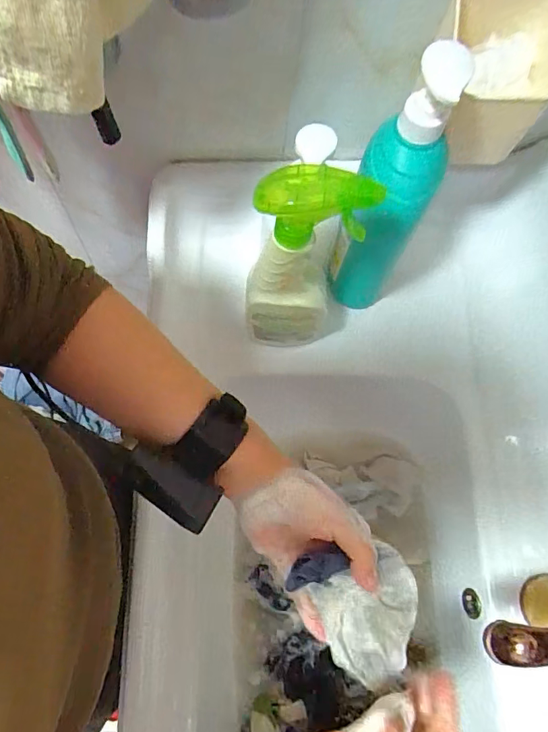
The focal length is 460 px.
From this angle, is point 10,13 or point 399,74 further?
point 399,74

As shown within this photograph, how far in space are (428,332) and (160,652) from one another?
50.2 cm

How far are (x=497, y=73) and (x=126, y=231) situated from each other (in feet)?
1.629

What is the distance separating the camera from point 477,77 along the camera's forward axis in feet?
1.480

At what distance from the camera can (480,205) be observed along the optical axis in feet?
2.068

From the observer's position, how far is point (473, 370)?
0.564 metres

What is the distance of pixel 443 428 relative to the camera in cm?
59.4

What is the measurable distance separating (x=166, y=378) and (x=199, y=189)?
1.161ft

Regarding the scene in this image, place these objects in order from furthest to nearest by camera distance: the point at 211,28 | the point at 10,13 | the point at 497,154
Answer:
the point at 497,154 → the point at 211,28 → the point at 10,13

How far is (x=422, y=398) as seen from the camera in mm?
589

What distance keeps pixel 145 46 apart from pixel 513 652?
607 mm

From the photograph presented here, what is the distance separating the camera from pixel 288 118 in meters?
0.573

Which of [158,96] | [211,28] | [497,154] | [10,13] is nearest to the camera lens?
[10,13]

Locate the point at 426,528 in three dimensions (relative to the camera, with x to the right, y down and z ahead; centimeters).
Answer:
(18.2, 20.5, 58.7)

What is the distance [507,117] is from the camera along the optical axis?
1.427ft

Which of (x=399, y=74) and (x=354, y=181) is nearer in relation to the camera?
(x=354, y=181)

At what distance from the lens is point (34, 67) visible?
0.958ft

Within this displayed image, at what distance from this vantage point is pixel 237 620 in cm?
54.1

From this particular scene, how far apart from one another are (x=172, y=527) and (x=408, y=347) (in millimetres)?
365

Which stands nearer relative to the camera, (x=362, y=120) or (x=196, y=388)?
(x=196, y=388)

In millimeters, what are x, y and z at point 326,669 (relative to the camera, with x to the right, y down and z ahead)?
(56, 352, 517)

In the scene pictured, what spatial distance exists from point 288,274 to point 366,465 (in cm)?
31.2

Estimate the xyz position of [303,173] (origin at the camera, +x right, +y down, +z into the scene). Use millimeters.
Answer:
(18, -141, 363)
